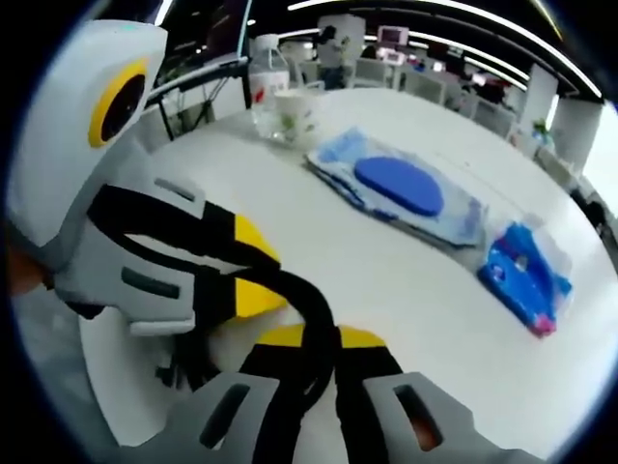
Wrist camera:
<question>From the camera's viewpoint, is point (418,347) closer in than point (246,182)? Write 1 for yes and 0 for no.</question>
<answer>1</answer>
<question>Which is the closer of the two, point (320,208) or point (428,310)?</question>
<answer>point (428,310)</answer>
<question>I'd like the distance from the camera to point (360,74).</question>
<answer>198.1 cm</answer>
